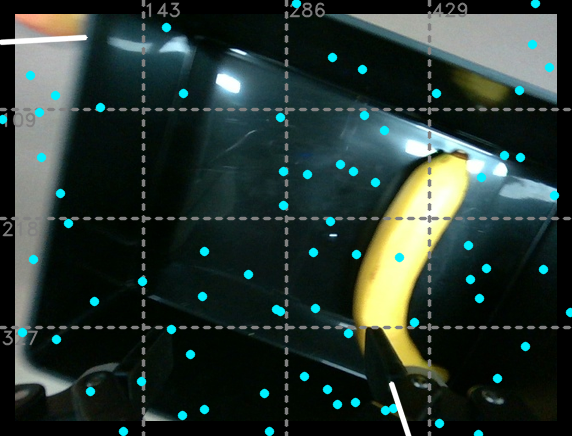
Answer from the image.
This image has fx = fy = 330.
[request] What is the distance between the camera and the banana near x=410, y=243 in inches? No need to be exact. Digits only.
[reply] 9
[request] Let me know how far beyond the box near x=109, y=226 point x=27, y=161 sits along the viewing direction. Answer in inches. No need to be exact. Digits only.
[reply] 2
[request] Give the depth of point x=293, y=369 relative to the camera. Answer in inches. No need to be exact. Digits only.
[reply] 11
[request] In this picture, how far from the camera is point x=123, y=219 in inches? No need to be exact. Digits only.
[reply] 10
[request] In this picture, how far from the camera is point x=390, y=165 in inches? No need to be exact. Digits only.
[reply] 10
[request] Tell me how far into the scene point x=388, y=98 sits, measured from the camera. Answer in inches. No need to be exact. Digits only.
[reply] 9
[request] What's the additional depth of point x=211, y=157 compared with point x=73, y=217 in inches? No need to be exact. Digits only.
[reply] 3
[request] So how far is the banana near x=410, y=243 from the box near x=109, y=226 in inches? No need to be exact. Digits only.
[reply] 8
